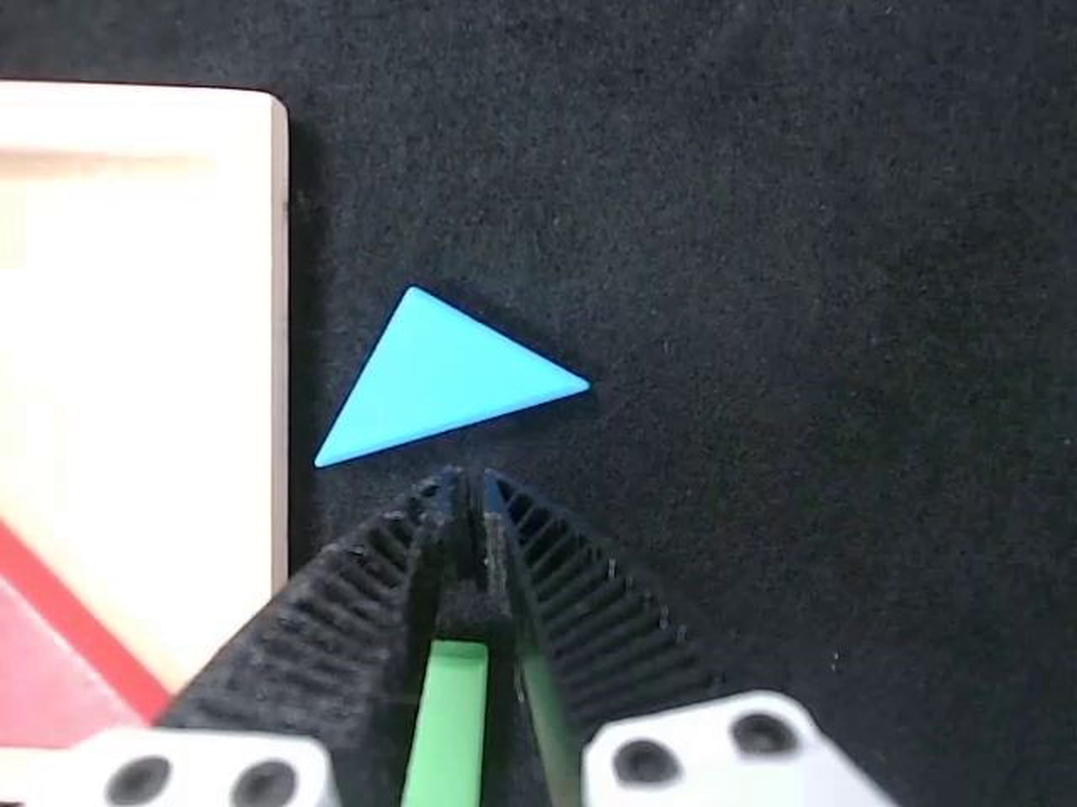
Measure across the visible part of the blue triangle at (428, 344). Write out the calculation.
Real size ≈ 2.4 cm
Edges: (412, 287), (453, 428)
Apparent size = sqrt((453 - 412)^2 + (428 - 287)^2) = 147 px
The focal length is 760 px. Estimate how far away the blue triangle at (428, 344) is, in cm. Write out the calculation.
Distance = focal length * real size / apparent size = 760 * 2.4 / 147 = 12.4 cm
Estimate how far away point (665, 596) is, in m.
0.099
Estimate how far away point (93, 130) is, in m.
0.125
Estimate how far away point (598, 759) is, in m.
0.074
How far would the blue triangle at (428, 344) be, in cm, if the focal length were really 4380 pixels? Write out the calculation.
Distance = focal length * real size / apparent size = 4380 * 2.4 / 147 = 71.5 cm
